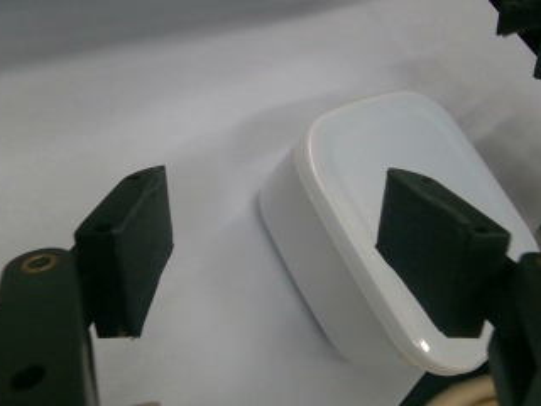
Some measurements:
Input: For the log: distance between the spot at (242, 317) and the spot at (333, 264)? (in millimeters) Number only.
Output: 54
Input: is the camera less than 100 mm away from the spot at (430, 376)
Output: no
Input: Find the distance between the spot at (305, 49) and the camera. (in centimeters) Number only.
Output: 29.0
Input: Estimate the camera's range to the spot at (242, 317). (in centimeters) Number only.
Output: 18.2
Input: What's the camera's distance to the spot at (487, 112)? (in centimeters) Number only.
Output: 37.5
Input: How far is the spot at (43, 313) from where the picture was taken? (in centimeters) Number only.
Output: 5.8
